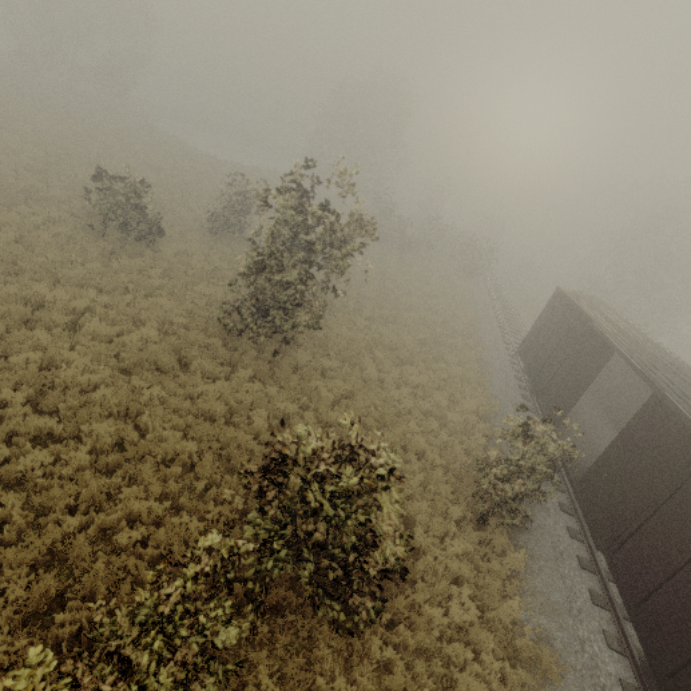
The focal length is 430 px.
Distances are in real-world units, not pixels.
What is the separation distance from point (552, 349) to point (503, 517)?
8.37 m

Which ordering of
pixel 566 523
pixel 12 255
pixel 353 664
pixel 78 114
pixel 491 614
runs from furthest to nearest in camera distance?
pixel 78 114
pixel 12 255
pixel 566 523
pixel 491 614
pixel 353 664

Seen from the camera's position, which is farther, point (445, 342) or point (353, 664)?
point (445, 342)

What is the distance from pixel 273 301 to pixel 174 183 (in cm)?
2031

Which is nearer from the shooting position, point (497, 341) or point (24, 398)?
point (24, 398)

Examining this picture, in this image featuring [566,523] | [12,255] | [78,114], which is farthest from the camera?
[78,114]

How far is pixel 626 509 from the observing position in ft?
32.6

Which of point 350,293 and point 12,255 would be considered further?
point 350,293

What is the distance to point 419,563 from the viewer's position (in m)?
9.48

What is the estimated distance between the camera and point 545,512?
12.8 metres

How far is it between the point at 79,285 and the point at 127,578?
36.1 feet

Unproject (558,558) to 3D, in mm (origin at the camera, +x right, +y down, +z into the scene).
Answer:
(5617, 5616, 11270)

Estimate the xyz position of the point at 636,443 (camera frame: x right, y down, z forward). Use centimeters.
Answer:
(722, 242, 1058)

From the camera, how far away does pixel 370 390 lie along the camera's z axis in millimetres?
15491

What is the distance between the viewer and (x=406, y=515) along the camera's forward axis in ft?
36.6

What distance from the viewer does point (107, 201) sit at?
56.8 ft

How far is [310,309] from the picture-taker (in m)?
13.8

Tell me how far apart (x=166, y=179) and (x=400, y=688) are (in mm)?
31650

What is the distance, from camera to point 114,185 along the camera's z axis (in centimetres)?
1748

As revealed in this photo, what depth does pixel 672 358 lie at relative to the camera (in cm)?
1329

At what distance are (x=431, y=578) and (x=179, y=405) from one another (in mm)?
7512
